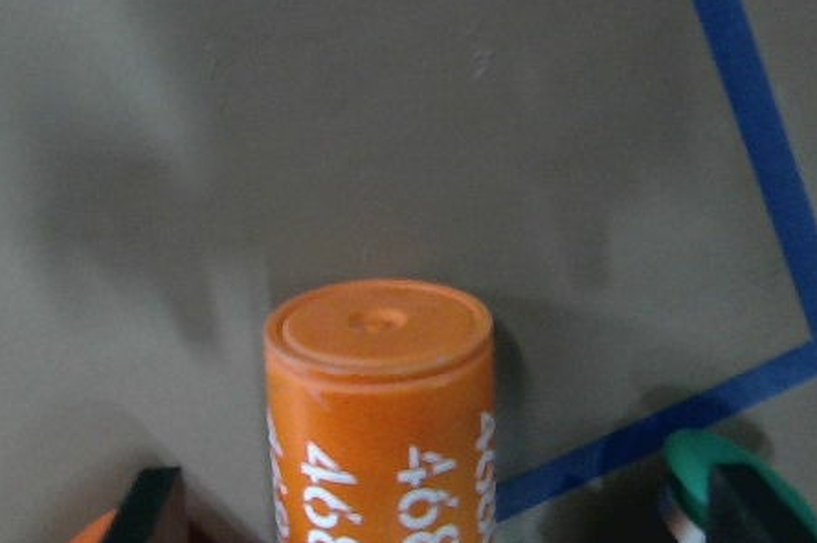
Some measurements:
Measure the sideways offset of the orange cylinder at column 380, row 362 from the jaws.
Should be 1.3cm to the left.

What depth would a depth sensor at the camera report for the orange cylinder at column 380, row 362?
Somewhere near 15.5cm.

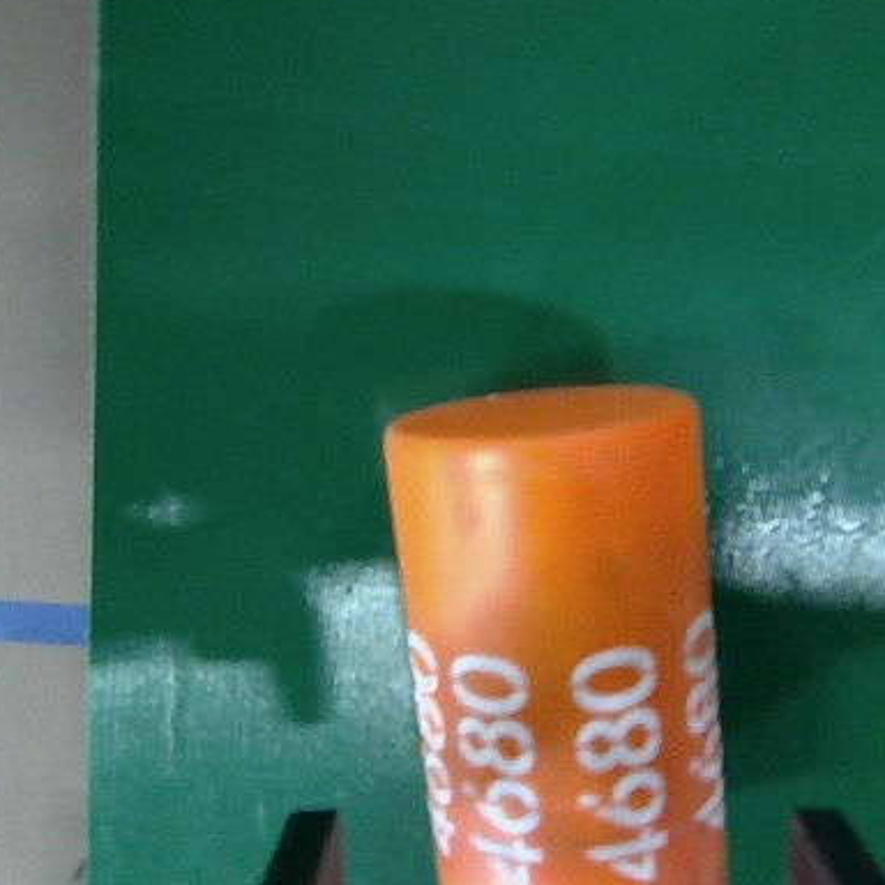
Measure the sideways offset of the orange cylinder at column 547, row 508 from the jaws.
Should be 0.5cm to the left.

What depth would a depth sensor at the camera report for the orange cylinder?
Somewhere near 13.9cm.

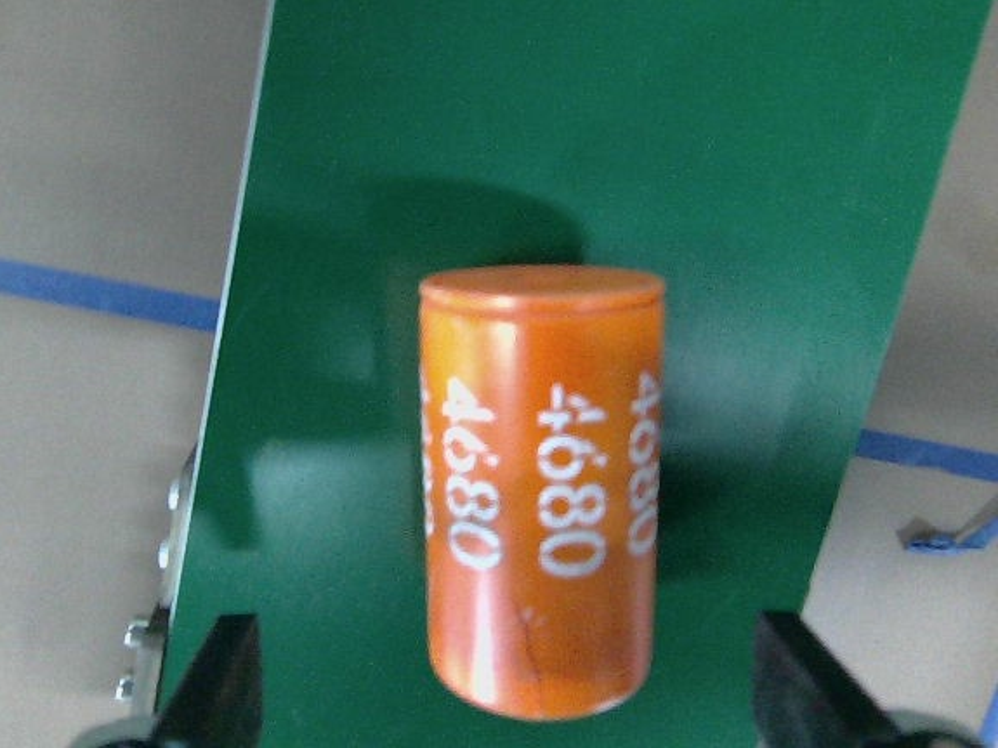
Measure the sideways offset of the orange cylinder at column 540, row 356 from the jaws.
Should be 0.4cm to the right.

What depth would a depth sensor at the camera report for the orange cylinder?
Somewhere near 13.8cm.

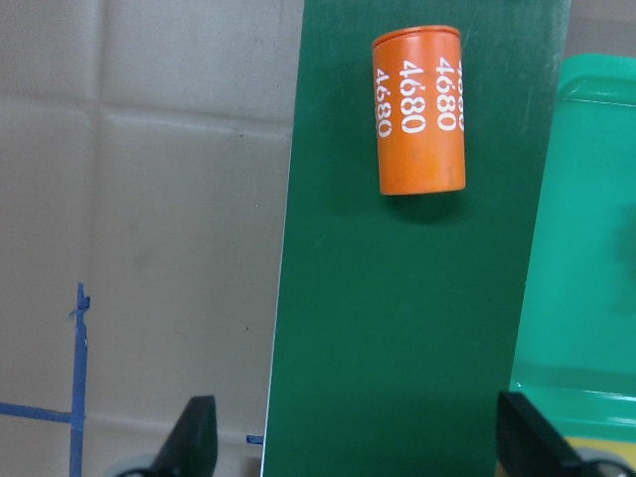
Measure the sideways offset of the orange cylinder from the jaws.
Should be 3.7cm to the right.

What depth would a depth sensor at the camera report for the orange cylinder?
Somewhere near 22.8cm.

